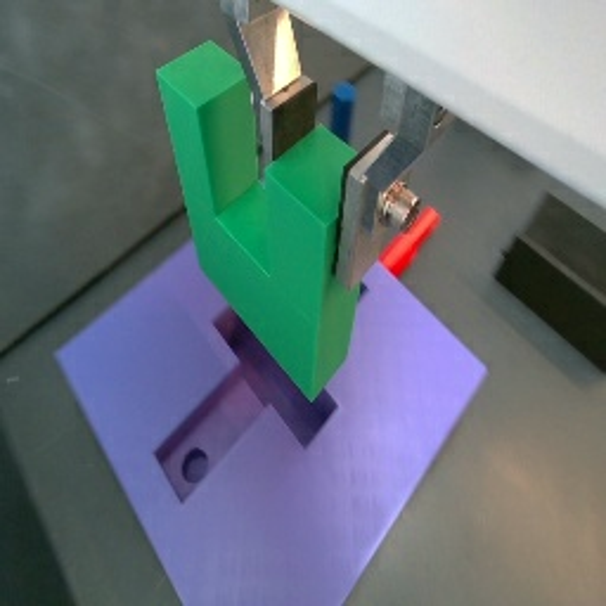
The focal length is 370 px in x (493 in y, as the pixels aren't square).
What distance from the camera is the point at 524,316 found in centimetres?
36.1

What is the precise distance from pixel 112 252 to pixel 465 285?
1.169 feet

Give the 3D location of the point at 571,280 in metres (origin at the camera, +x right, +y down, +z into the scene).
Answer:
(0.241, -0.017, 0.320)

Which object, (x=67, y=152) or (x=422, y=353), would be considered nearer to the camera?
(x=422, y=353)

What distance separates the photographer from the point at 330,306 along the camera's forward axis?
0.505 feet

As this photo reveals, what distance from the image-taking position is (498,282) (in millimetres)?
377

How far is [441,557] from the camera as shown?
0.881 ft

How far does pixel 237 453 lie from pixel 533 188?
0.42m

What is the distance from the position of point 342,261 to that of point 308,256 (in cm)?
1.3

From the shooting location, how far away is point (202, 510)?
0.23m

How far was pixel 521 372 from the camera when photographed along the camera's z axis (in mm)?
334

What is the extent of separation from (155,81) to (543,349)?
0.43 m

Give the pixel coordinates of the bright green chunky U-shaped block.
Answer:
(266, 226)

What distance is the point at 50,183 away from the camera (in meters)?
0.34

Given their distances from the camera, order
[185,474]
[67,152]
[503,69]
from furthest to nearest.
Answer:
1. [67,152]
2. [185,474]
3. [503,69]

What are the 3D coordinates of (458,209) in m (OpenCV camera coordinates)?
(0.185, -0.082, 0.421)

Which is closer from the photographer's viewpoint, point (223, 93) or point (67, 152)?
point (223, 93)

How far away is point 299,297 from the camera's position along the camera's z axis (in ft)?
0.51
